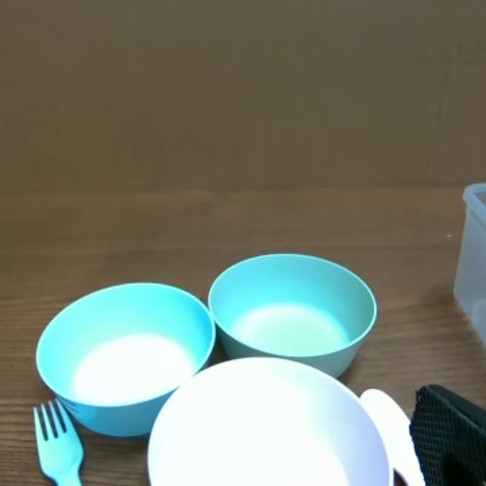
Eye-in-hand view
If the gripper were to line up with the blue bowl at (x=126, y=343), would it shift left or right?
left
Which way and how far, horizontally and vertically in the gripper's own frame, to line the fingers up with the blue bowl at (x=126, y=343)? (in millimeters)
59 mm left and 152 mm down
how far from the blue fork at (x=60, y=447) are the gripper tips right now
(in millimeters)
roughly 215 mm
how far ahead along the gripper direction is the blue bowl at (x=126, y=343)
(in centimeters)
roughly 20.6 cm
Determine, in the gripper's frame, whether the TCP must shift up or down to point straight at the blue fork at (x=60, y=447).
down
